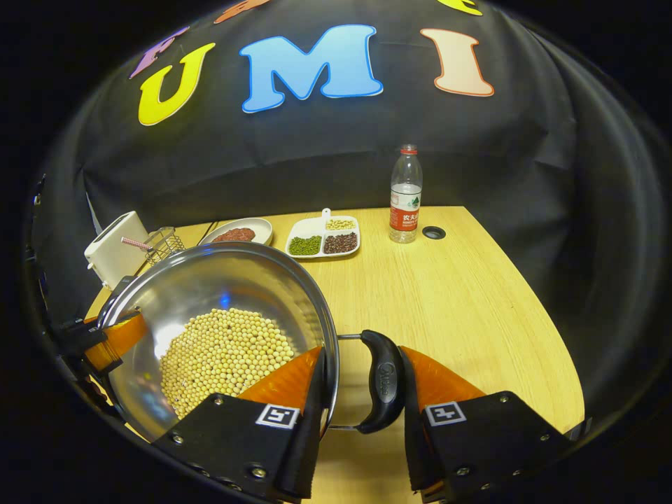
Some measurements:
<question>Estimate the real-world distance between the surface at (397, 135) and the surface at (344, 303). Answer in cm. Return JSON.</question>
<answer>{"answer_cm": 45.6}</answer>
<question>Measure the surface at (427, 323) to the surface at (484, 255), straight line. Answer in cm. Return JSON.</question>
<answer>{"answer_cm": 23.1}</answer>
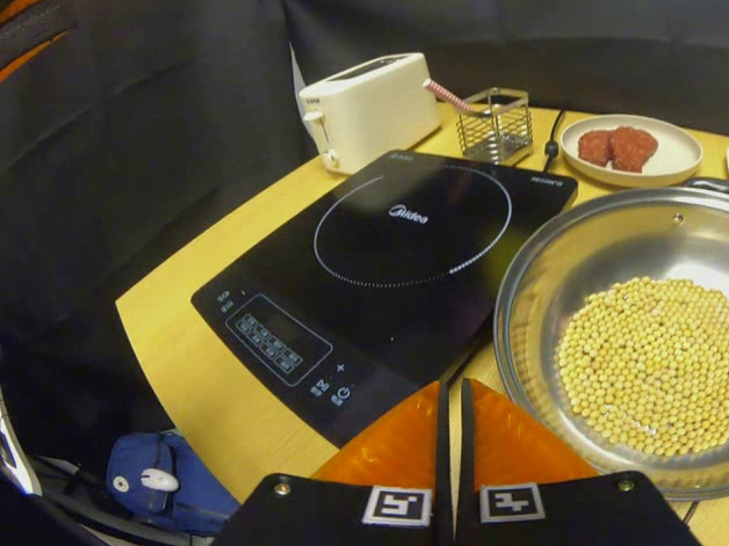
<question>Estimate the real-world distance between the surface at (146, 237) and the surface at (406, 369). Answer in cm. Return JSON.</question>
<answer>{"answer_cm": 92.5}</answer>
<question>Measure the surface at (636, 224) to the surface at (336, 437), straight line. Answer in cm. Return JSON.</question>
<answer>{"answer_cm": 28.2}</answer>
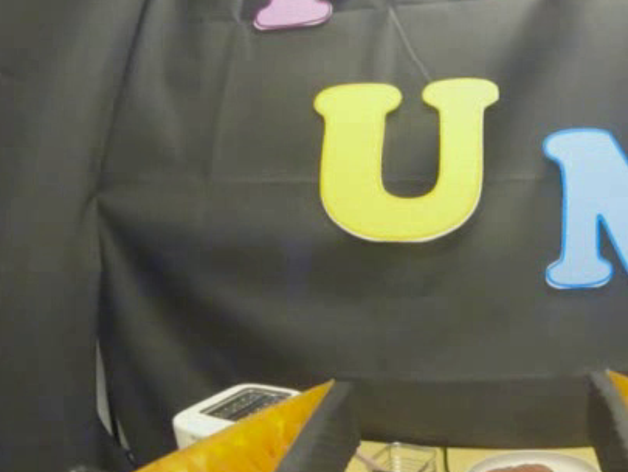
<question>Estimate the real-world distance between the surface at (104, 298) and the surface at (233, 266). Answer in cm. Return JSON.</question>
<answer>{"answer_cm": 36.4}</answer>
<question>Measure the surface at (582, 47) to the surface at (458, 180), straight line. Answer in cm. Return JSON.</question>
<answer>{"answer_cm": 41.1}</answer>
